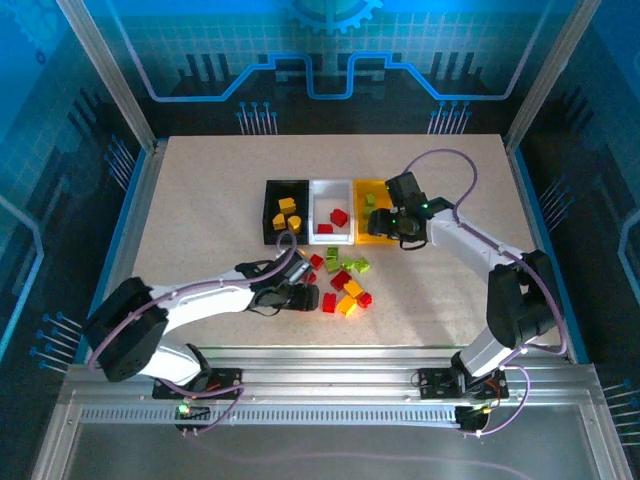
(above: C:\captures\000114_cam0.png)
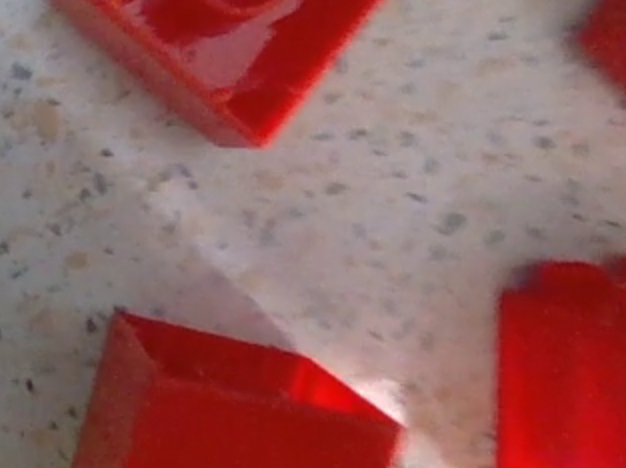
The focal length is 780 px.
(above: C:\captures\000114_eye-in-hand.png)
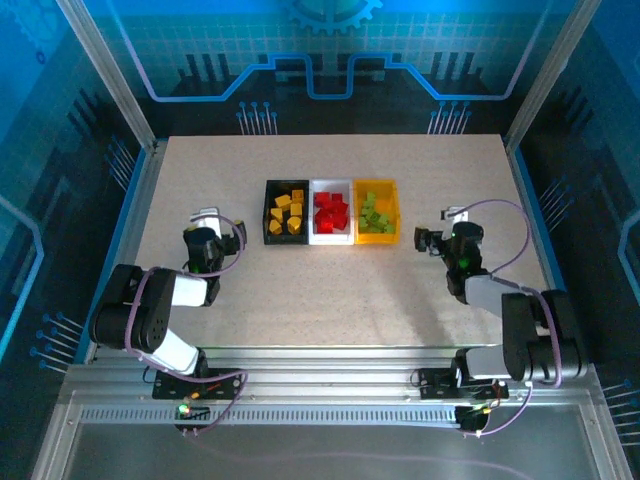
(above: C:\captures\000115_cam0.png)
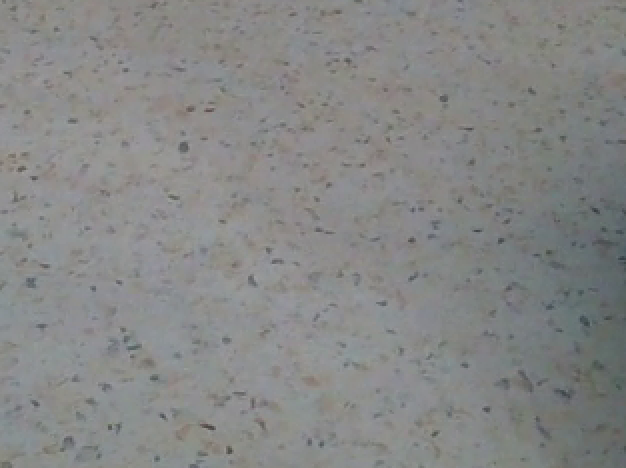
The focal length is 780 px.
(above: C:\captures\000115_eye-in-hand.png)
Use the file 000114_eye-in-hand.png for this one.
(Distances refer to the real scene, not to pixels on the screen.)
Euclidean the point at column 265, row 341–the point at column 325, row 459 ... 3.1 cm
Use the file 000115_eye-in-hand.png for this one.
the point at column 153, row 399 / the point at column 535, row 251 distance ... 12.0 cm
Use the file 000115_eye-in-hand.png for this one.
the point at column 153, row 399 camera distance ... 18.5 cm
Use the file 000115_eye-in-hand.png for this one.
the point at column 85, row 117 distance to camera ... 25.2 cm
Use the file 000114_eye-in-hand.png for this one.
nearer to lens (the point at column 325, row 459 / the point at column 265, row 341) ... The point at column 325, row 459
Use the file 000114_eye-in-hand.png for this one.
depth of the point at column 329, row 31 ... 9.2 cm
